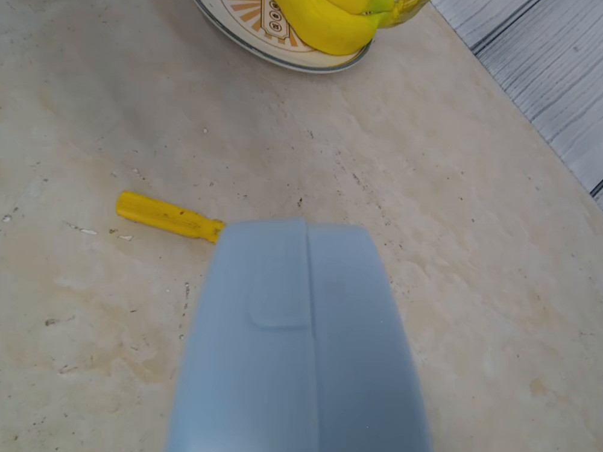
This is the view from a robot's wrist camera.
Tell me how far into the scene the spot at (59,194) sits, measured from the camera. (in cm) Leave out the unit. 24.7
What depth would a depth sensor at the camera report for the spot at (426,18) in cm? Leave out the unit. 50.2
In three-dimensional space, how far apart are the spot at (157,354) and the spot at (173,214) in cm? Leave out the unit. 7.9
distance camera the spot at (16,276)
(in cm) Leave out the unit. 22.1
